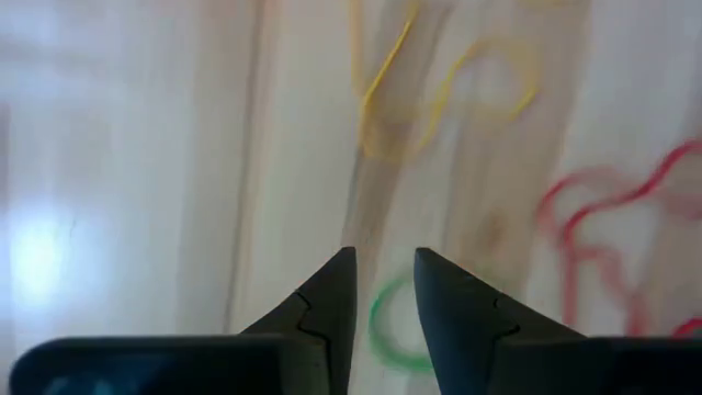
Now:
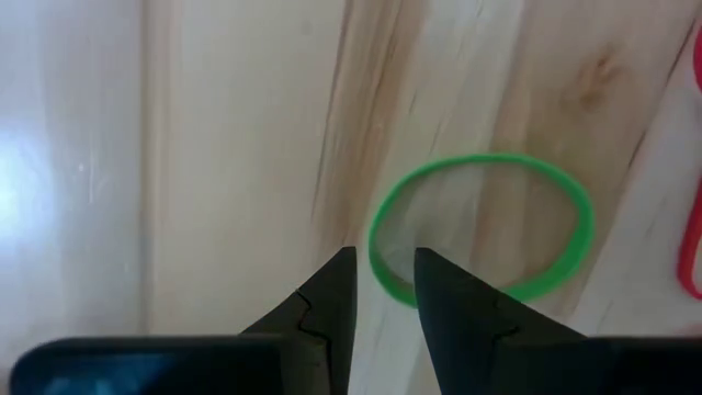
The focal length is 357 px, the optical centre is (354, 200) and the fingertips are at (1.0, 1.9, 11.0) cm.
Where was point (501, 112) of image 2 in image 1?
[442, 247]
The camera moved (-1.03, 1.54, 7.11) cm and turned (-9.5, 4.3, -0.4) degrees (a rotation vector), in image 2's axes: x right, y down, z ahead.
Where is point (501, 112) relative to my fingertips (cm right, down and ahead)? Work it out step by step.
Match in image 1: (442, 247)
Lens distortion: small
Corrected for the turn = (442, 247) rotated by (9.5, -4.3, 0.4) degrees = (413, 188)
Shift in x = 413 - 501 = -88 px
Pixels from centre = 413 - 354 = 59 px
Depth = (focal length · move right - pixels from centre · move ahead) / shift = (357 · (-1.03) - 59 · 7.11) / (-88) = (-367.71 - 419.49) / (-88) = -787.2 / (-88) = 8.9 cm
Right of the camera = (x - centre x) · depth / focal length = (501 - 354) · 8.9 / 357 = 3.7 cm
Down from the camera = (y - centre y) · depth / focal length = (112 - 200) · 8.9 / 357 = -2.2 cm
From the fingertips = (right, down, depth) - fingertips = (3.7, -2.2, 8.9) - (1.0, 1.9, 11.0) = (2.7, -4.1, -2.1) cm
Would the fingertips close on that exact spot? no
